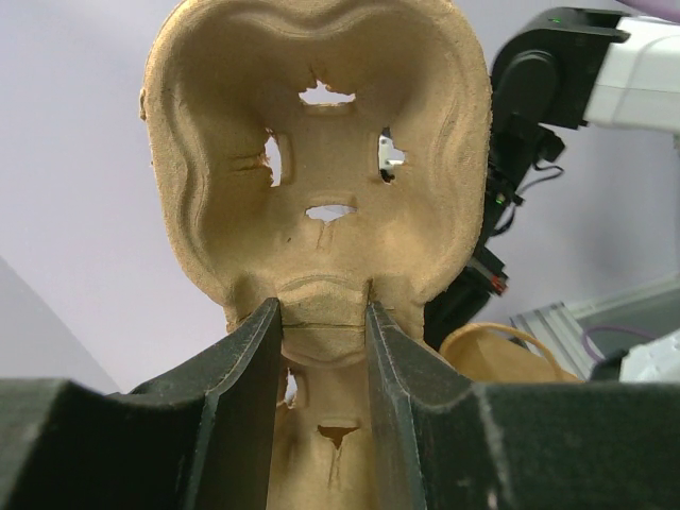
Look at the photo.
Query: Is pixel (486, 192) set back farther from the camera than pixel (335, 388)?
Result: yep
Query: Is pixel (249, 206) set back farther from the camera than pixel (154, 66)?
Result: yep
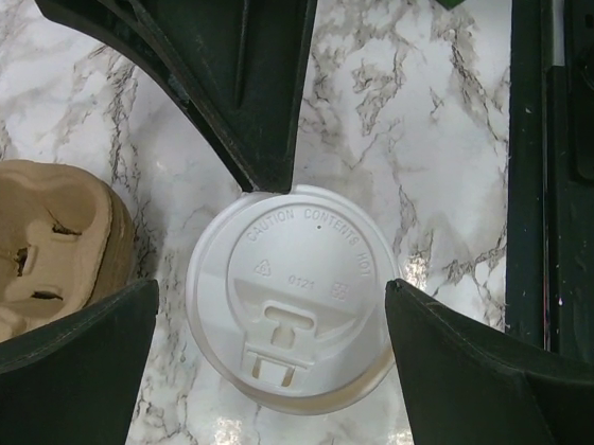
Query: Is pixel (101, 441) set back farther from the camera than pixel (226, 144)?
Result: nope
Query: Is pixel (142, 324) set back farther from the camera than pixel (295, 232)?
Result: nope
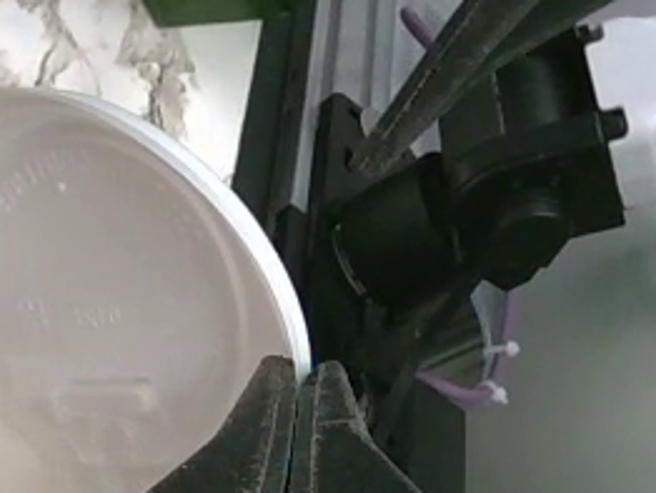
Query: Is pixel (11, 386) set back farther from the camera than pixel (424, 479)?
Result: nope
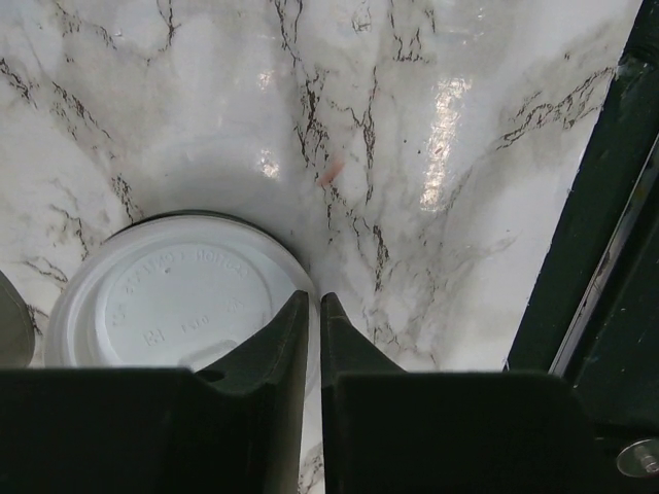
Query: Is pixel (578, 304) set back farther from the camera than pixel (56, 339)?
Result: yep
